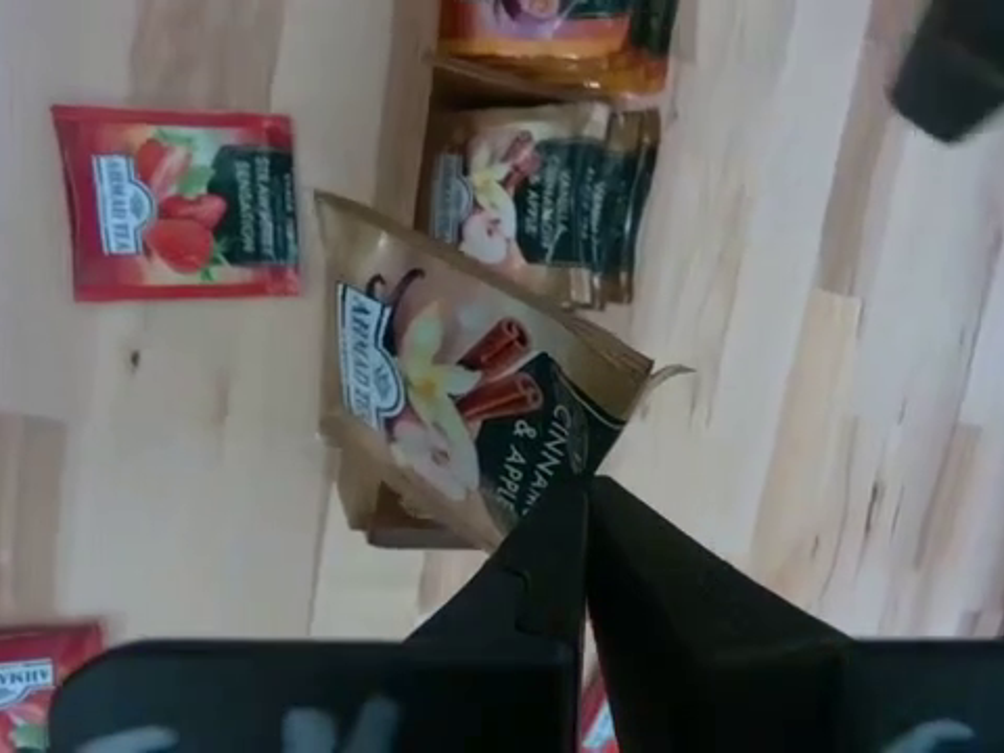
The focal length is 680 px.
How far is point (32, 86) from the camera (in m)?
0.222
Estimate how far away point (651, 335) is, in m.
0.317
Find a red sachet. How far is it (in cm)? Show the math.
Location: (176, 176)
Edges: (174, 112), (178, 299)
Size in pixels = sqrt((178 - 174)^2 + (299 - 112)^2) = 187 px
Actual size: about 6.5 cm
Distance from the camera = focal length * actual size / size in pixels = 680 * 6.5 / 187 = 23.6 cm
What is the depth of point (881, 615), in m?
0.400
